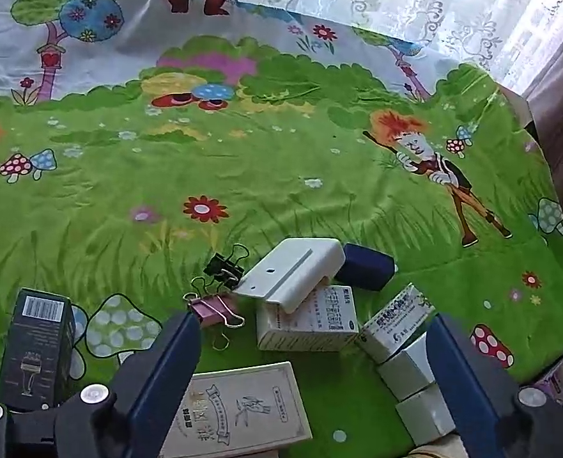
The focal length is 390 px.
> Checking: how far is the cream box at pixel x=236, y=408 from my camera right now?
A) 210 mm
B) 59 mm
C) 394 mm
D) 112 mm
A) 210 mm
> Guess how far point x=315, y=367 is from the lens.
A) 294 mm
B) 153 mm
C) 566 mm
A) 294 mm
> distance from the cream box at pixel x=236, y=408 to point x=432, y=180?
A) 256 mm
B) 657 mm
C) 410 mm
C) 410 mm
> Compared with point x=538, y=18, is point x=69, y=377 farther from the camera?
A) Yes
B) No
B) No
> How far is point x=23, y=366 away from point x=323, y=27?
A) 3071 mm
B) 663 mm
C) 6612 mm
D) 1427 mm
B) 663 mm
